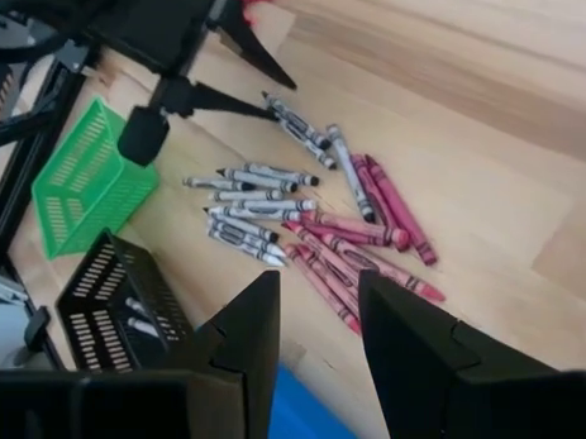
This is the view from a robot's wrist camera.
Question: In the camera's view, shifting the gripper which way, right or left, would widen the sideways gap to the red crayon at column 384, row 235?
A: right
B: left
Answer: B

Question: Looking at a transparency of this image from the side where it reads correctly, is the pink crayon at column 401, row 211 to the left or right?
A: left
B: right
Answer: B

